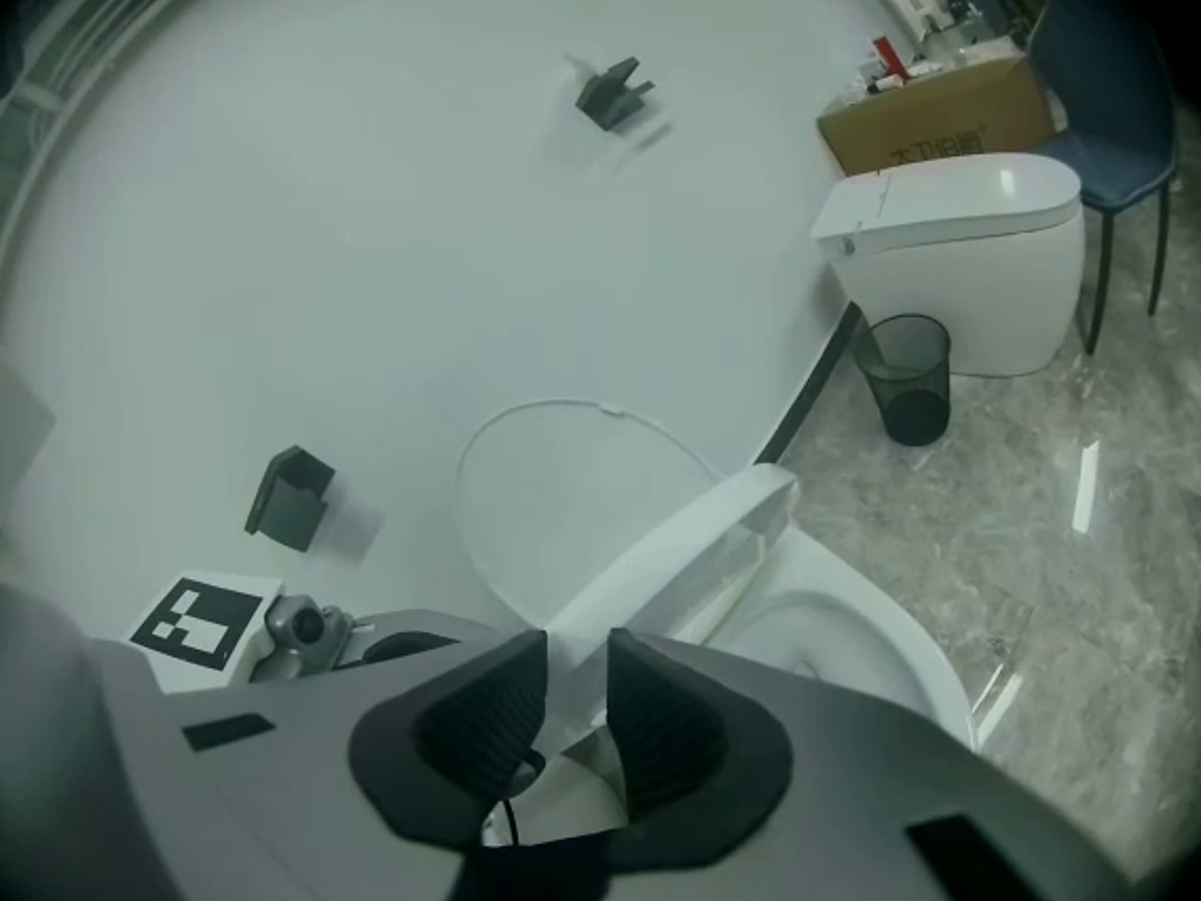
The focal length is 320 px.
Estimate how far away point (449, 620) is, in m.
0.170
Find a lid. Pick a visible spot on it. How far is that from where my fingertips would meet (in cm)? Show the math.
Where the fingertips would meet: at (556, 624), depth ≈ 10.7 cm
Lid: at (563, 485), depth ≈ 43.7 cm
Forward = object depth - fingertip depth = 43.7 - 10.7 = 33.0 cm
Right of the fingertips ≈ -1.0 cm
Down from the fingertips ≈ -3.7 cm
Distance = √(forward² + right² + down²) = √(33.0² + (-1.0)² + (-3.7)²) = 33.2 cm
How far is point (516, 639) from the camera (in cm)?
10.4
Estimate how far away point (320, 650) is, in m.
0.127
